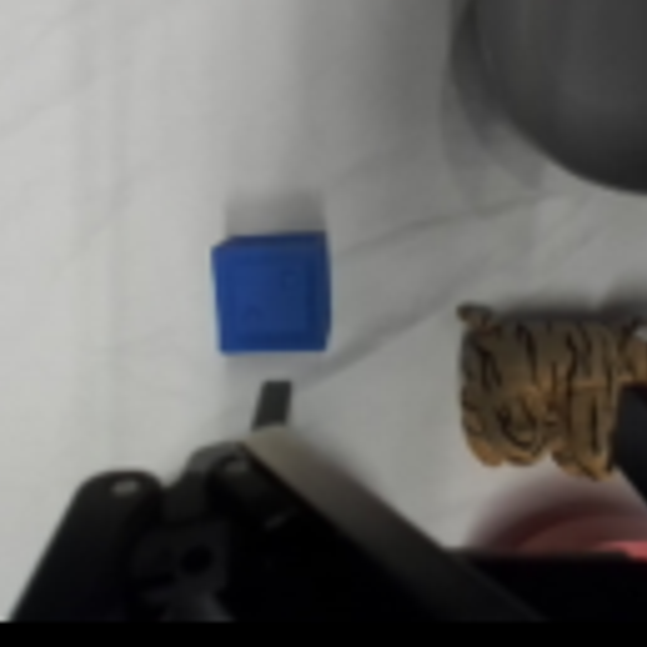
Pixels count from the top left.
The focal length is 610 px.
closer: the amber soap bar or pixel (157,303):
not in the image
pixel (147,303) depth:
36.0 centimetres
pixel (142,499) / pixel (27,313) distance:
30.6 centimetres
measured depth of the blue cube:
30.7 centimetres
